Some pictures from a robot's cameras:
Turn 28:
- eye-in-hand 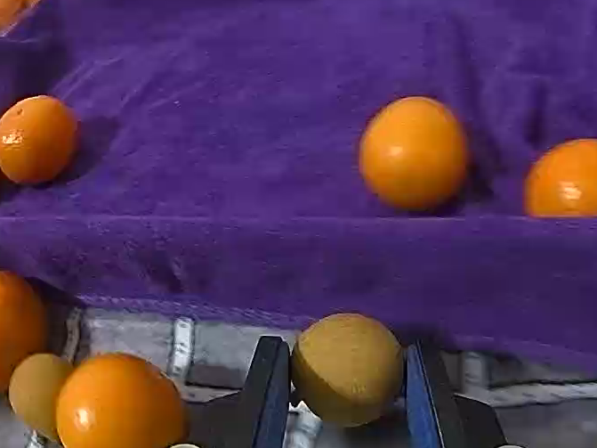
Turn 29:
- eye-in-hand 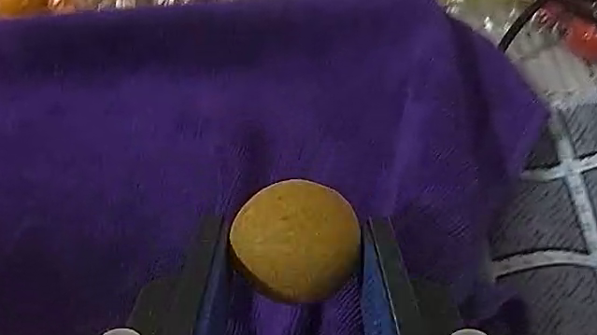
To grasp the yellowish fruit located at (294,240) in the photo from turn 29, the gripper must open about 2.6 cm.
